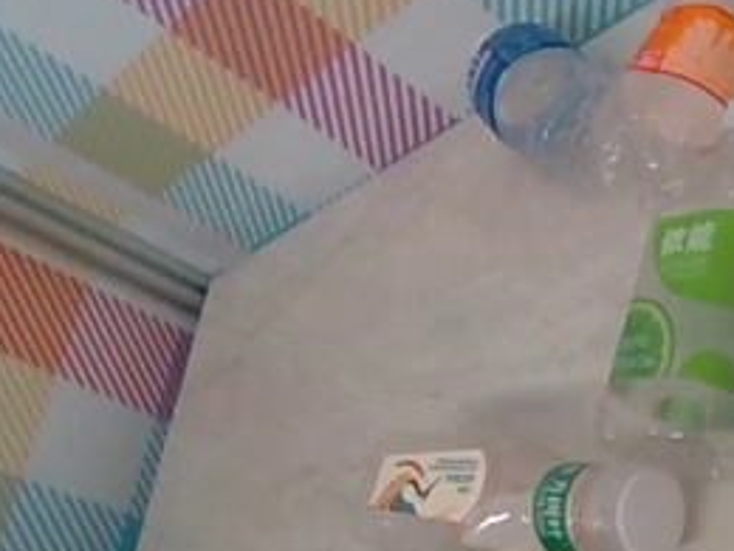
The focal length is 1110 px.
[request] Say the depth of the spot at pixel <348, 128>. Roughly is fine.
[reply] 804 millimeters
[request] Where along the depth axis is the spot at pixel <49, 397>, counting from the camera? Roughly is fine.
[reply] 916 millimeters
[request] Between the spot at pixel <605, 21> and the spot at pixel <484, 298>, what's the distance? Roughly is fine.
[reply] 191 millimeters
[request] Does the spot at pixel <484, 298> appear deeper in the image than the spot at pixel <503, 501>?
[reply] Yes
